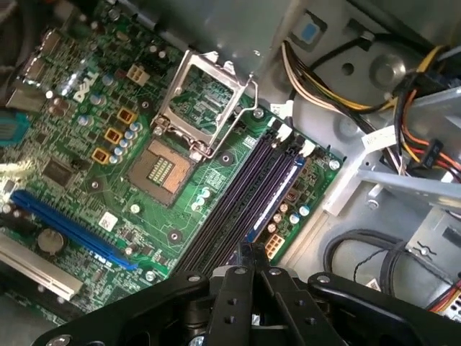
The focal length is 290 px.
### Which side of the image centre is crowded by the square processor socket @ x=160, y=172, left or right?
left

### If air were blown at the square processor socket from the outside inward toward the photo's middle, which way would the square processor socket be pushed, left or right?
right

